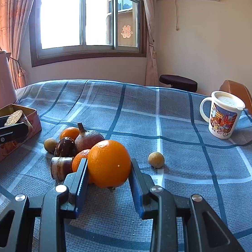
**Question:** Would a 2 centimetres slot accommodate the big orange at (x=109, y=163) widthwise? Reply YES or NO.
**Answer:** NO.

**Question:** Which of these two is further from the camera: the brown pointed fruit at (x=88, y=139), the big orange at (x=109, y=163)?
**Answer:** The brown pointed fruit.

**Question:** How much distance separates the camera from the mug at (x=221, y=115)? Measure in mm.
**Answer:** 234 millimetres.

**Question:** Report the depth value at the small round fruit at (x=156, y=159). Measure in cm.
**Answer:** 19.7 centimetres.

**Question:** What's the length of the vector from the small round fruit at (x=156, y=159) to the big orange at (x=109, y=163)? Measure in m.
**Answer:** 0.128 metres.

